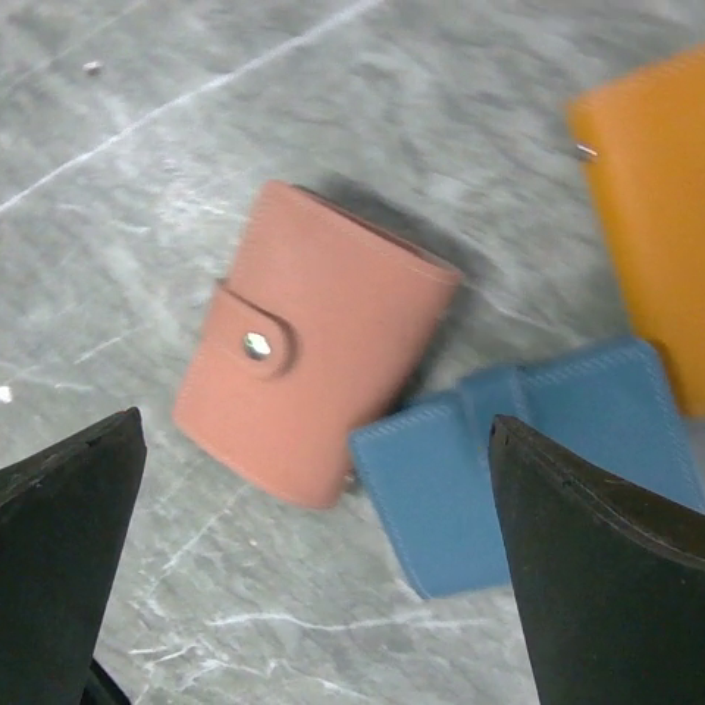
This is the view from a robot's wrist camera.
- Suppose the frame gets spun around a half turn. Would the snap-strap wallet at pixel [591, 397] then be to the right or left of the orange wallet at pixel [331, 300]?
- left
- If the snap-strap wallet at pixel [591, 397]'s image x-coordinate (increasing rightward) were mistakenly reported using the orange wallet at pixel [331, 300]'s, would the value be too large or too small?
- too small
